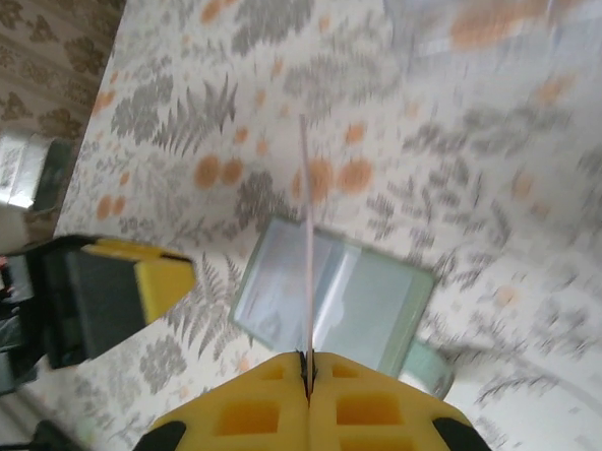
I need to know: is the point at x=177, y=428 nearer the camera than the point at x=96, y=407 is?
A. No B. Yes
B
I need to know: is the point at x=108, y=47 nearer the camera than the point at x=532, y=174 is?
A. No B. Yes
A
I need to know: is the point at x=129, y=256 nearer the camera than the point at x=367, y=332 is?
A. No B. Yes
B
The point at x=108, y=47 from the point at x=96, y=407, distance?
A. 508.9cm B. 63.9cm C. 127.6cm D. 254.9cm
B
Measure the point at x=129, y=256 to the point at x=367, y=332, straight line.
A. 33.7cm B. 15.9cm C. 150.8cm D. 71.3cm
B
What's the distance to the point at x=268, y=93 from the camera position?
A. 63.2cm B. 99.2cm C. 40.3cm
C
